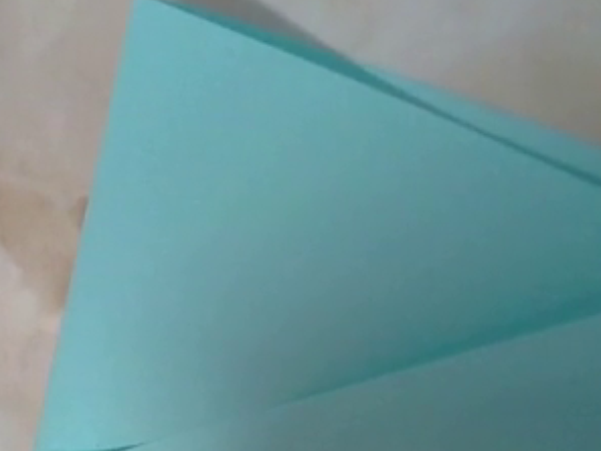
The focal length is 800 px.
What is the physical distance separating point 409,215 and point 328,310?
0.48 inches

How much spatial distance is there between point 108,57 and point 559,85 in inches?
2.04

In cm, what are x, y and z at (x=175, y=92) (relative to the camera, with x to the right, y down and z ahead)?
(-1.4, -1.4, 8.7)

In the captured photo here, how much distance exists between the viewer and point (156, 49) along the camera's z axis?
8.8cm

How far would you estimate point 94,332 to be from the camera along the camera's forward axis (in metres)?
0.096

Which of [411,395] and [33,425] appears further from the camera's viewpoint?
[33,425]

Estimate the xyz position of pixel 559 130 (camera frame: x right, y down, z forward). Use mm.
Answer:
(20, -7, 66)

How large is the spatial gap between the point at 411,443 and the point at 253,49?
4.0 centimetres

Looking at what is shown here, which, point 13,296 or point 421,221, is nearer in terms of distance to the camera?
point 421,221

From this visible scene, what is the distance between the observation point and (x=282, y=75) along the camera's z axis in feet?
0.260

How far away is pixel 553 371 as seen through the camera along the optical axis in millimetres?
64

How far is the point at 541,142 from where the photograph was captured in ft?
0.221

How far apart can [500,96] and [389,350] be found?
0.076 ft

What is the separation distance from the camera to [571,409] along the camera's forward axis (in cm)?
6.3

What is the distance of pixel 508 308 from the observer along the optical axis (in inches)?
2.63

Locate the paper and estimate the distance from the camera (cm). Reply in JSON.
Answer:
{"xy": [338, 306], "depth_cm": 7.6}

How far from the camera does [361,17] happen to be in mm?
76

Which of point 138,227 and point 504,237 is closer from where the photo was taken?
point 504,237
